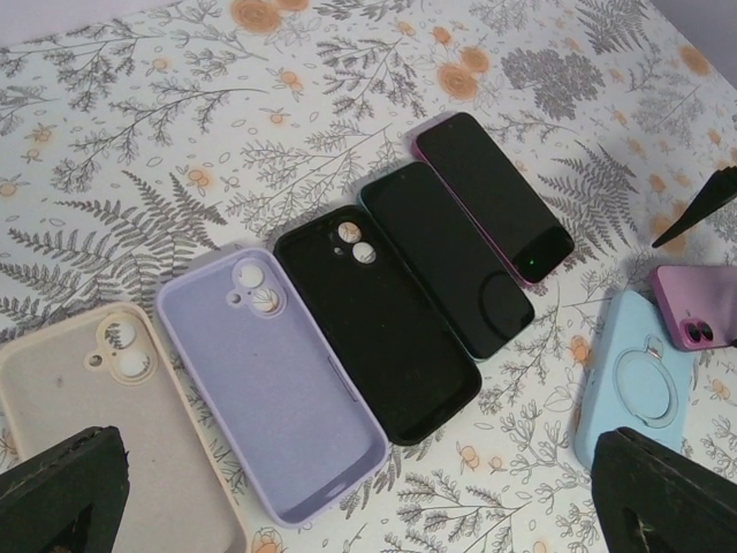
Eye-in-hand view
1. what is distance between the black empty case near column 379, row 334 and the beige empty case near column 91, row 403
Roughly 16.7 cm.
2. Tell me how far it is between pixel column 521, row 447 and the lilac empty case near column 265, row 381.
The distance is about 17.2 cm.
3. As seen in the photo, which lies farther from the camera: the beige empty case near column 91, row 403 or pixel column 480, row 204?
Pixel column 480, row 204 is the farther one.
